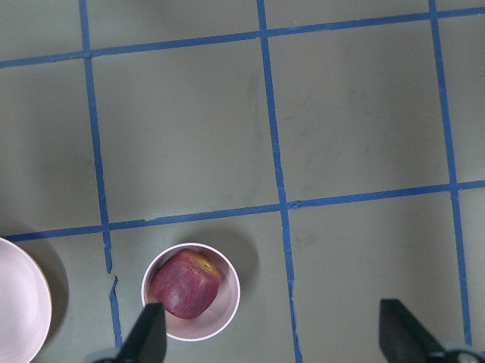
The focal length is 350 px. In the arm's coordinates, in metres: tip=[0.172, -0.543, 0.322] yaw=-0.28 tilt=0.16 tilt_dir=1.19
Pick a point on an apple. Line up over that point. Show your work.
Apple: pixel (186, 283)
Where the gripper would land: (251, 238)
Offset right in the image: about -0.081 m
Offset up in the image: about -0.045 m
Image right, in the arm's axes = (cos(yaw), sin(yaw)) = (cos(-0.28), sin(-0.28)) = (0.961, -0.276)
Image up, in the arm's axes = (-sin(yaw), cos(yaw)) = (0.276, 0.961)
Move = offset right * image right + offset up * image up = -0.081 * (0.961, -0.276) + (-0.045) * (0.276, 0.961) = (-0.090, -0.021) m
Target = tip + move = (0.172, -0.543) + (-0.090, -0.021) = (0.082, -0.564) m
Distance to move = sqrt((-0.090)^2 + (-0.021)^2) = 0.092 m
Lined up to begin with (within 0.02 m)? 0.092 >= 0.02, so no
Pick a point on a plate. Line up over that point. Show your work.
Plate: pixel (26, 302)
Where the gripper would land: (251, 238)
Offset right in the image: about -0.307 m
Offset up in the image: about -0.081 m
Image right, in the arm's axes = (cos(yaw), sin(yaw)) = (cos(-0.28), sin(-0.28)) = (0.961, -0.276)
Image up, in the arm's axes = (-sin(yaw), cos(yaw)) = (0.276, 0.961)
Move = offset right * image right + offset up * image up = -0.307 * (0.961, -0.276) + (-0.081) * (0.276, 0.961) = (-0.317, 0.007) m
Target = tip + move = (0.172, -0.543) + (-0.317, 0.007) = (-0.145, -0.536) m
Distance to move = sqrt((-0.317)^2 + 0.007^2) = 0.317 m
Lined up to begin with (within 0.02 m)? 0.317 >= 0.02, so no
